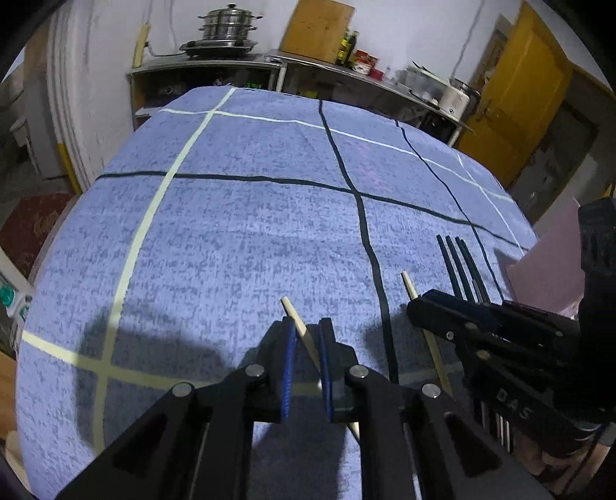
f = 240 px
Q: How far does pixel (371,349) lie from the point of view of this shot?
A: 12.8 cm
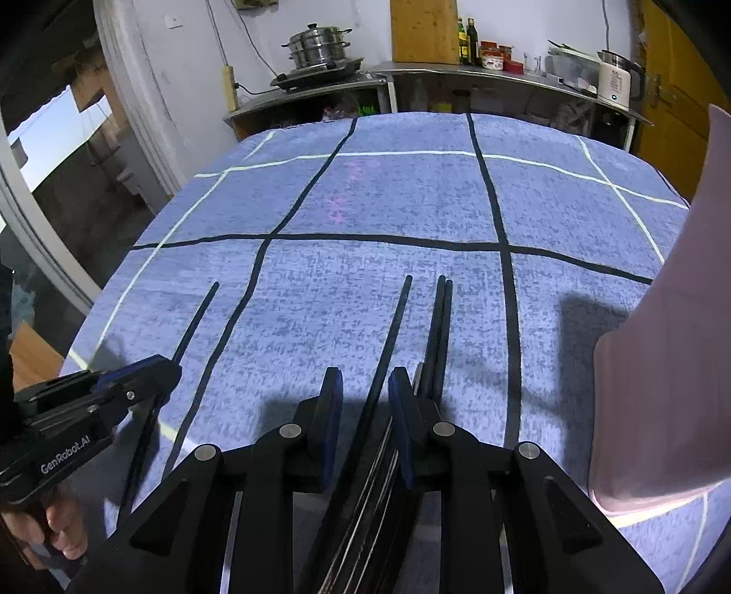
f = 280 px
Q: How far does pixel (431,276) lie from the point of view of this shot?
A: 15.8 cm
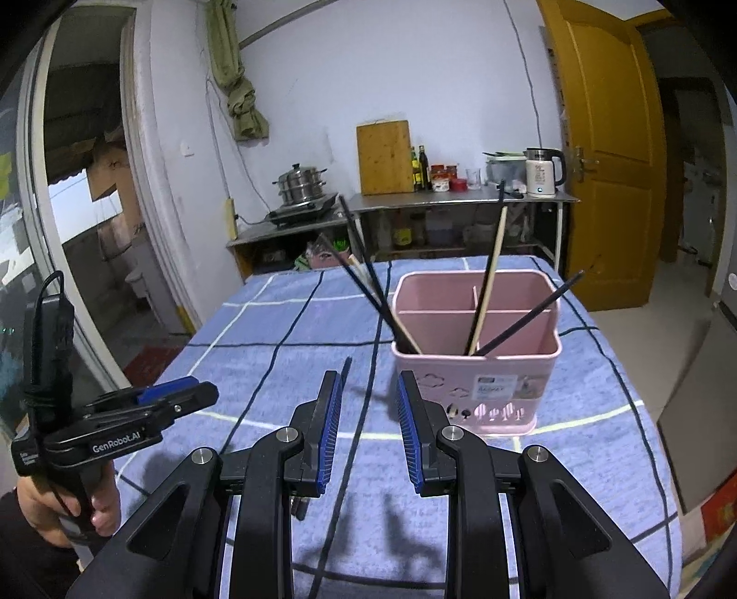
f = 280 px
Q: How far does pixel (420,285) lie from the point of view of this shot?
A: 29.0 cm
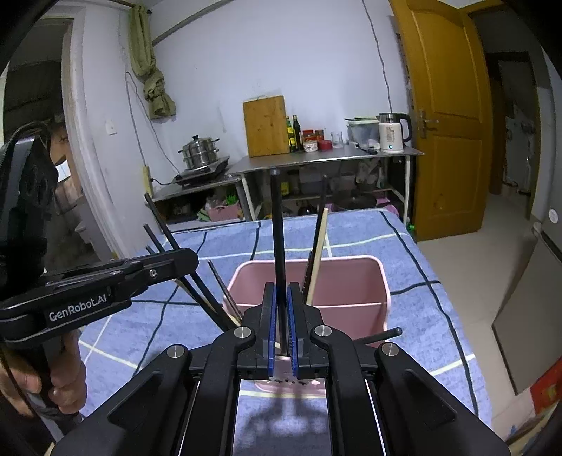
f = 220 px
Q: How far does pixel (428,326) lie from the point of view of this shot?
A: 23.4 cm
